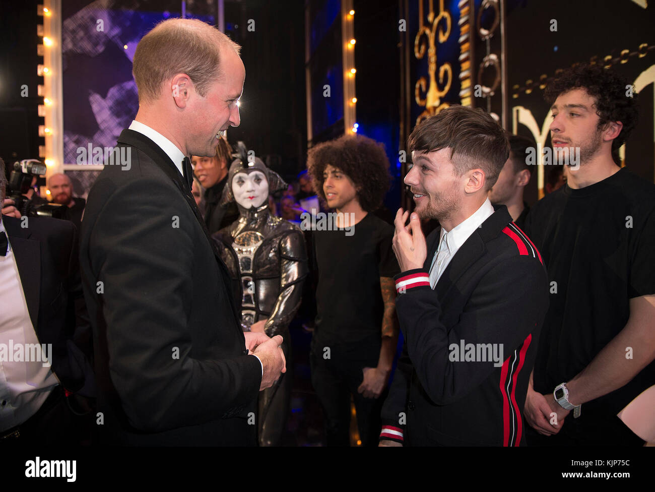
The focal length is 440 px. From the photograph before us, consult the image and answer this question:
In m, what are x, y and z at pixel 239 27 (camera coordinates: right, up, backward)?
(-1.12, 2.78, -5.64)

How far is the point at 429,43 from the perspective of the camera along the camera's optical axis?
15.2 feet

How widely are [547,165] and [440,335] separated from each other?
256 centimetres

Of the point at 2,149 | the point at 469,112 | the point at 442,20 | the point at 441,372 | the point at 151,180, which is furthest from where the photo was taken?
the point at 2,149

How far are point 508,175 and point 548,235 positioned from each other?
0.77m

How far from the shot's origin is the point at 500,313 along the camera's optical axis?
4.44 feet

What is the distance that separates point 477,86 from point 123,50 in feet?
14.5

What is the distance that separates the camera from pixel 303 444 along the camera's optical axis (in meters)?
3.34

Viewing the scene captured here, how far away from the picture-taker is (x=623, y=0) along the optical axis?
2590 mm

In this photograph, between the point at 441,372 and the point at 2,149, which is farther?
the point at 2,149

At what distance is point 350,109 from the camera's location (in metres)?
5.49

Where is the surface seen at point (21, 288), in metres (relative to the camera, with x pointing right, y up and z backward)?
(-1.20, -0.16, -1.74)

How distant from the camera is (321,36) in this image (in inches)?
226

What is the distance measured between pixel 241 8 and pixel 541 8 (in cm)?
379

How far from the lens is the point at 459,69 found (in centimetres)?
418

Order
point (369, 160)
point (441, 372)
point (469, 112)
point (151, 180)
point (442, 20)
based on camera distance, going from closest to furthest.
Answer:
point (151, 180)
point (441, 372)
point (469, 112)
point (369, 160)
point (442, 20)

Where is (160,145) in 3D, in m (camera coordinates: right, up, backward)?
(-0.47, 0.28, -1.26)

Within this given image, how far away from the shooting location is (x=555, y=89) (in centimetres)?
220

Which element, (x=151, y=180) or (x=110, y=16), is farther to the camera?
(x=110, y=16)

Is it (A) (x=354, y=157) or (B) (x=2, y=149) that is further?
(B) (x=2, y=149)

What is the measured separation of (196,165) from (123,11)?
343 cm

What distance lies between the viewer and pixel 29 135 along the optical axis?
5355 millimetres

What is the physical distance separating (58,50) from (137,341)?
5.97m
